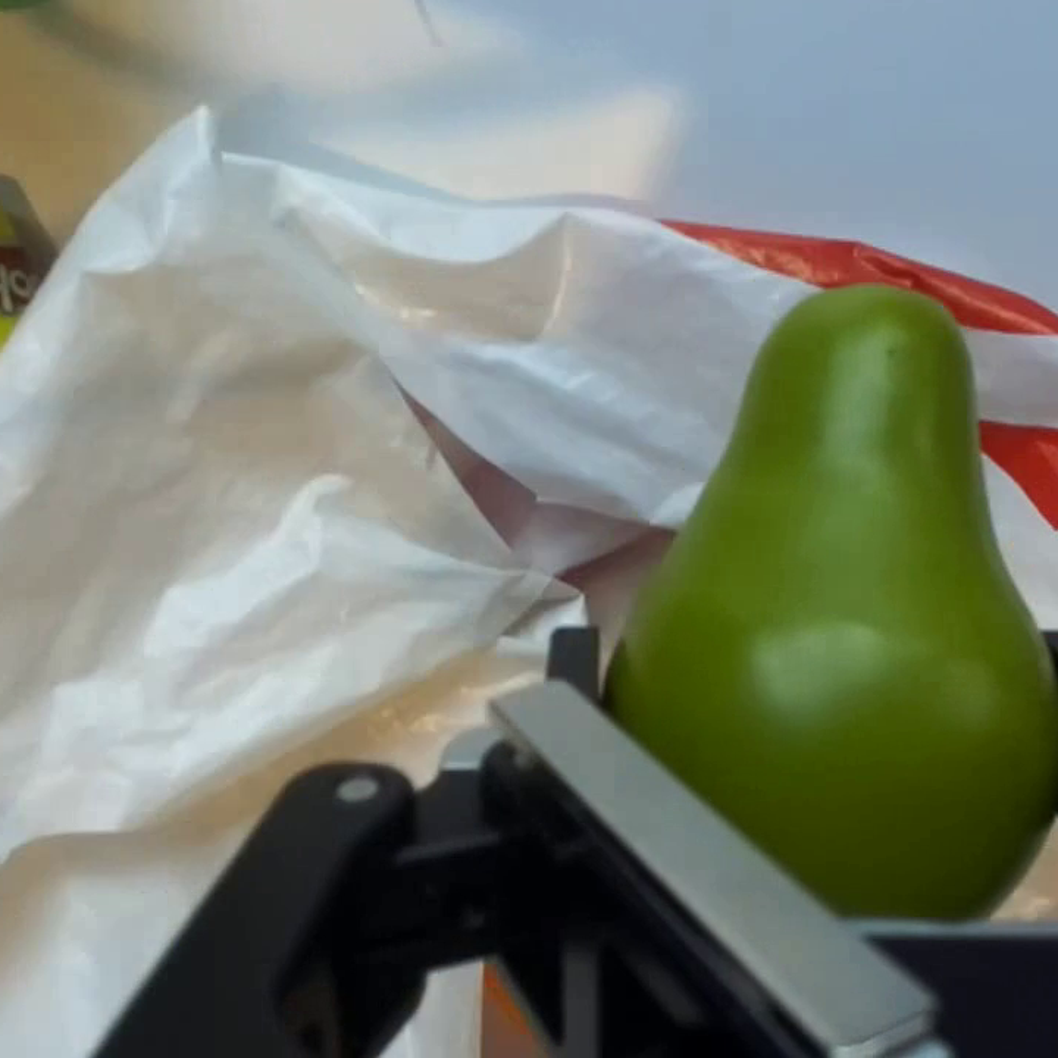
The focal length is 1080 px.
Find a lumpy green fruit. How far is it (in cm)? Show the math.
Pixel: (832, 685)
Edge pixels: (693, 511), (1055, 691)
Apparent size = √((1055 - 693)² + (691 - 511)²) = 404 px
Physical size ≈ 5.2 cm
Distance = focal length × physical size / apparent size = 1080 × 5.2 / 404 = 13.9 cm
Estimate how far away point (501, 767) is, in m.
0.12
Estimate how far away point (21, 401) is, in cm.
19.1
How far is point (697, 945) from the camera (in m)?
0.08
